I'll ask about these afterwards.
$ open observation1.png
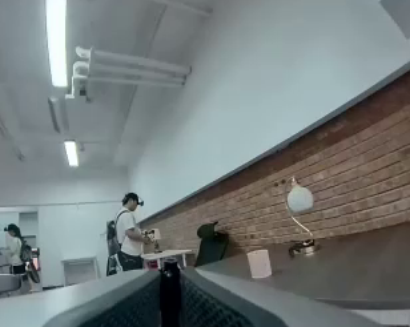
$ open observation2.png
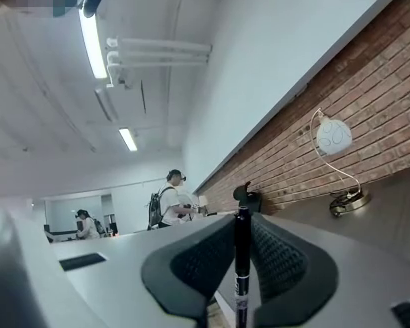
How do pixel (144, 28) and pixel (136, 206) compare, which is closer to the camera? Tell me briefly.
That would be pixel (144, 28).
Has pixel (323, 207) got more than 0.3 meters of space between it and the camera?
yes
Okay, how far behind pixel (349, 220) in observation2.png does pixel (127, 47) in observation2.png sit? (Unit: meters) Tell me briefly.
The gap is 1.21 meters.
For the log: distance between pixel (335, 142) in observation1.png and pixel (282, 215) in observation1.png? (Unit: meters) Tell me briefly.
It comes to 0.65 meters.
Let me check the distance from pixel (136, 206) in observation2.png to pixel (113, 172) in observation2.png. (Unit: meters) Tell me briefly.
About 1.32 meters, straight-line.
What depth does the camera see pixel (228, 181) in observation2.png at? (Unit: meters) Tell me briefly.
Its depth is about 2.29 meters.
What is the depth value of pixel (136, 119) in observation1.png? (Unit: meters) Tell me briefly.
Roughly 3.52 meters.
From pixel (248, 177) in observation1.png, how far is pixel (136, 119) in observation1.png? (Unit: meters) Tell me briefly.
I'd say 2.57 meters.
